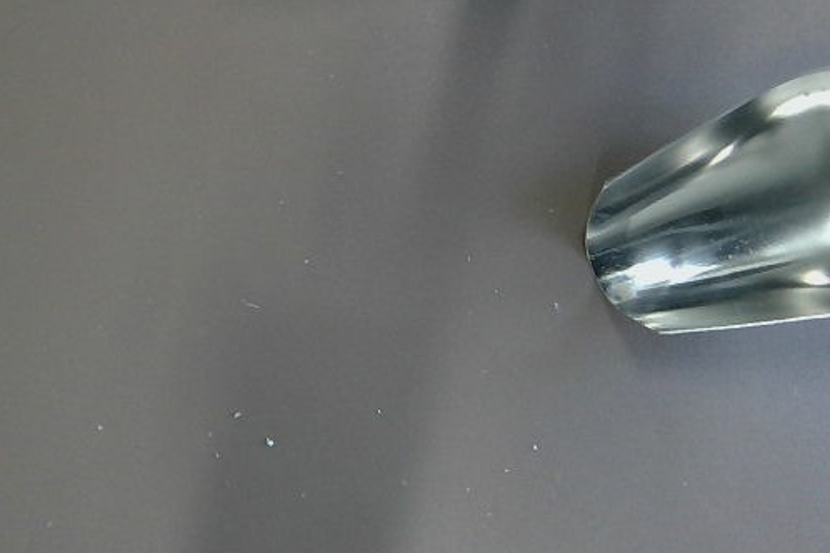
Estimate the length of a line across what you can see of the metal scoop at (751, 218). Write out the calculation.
True span ≈ 9.0 cm
Endpoints: (739, 106), (763, 323)
Apparent span = √((763 − 739)² + (323 − 106)²) = 218 px
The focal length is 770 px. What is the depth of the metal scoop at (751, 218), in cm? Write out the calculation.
Depth = focal length × true span ÷ apparent span = 770 × 9.0 ÷ 218 = 31.8 cm
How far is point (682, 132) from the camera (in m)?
0.348
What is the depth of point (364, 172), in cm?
35.7
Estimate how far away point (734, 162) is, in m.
0.321
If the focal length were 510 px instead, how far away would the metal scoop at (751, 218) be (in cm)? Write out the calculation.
Depth = focal length × true span ÷ apparent span = 510 × 9.0 ÷ 218 = 21.1 cm
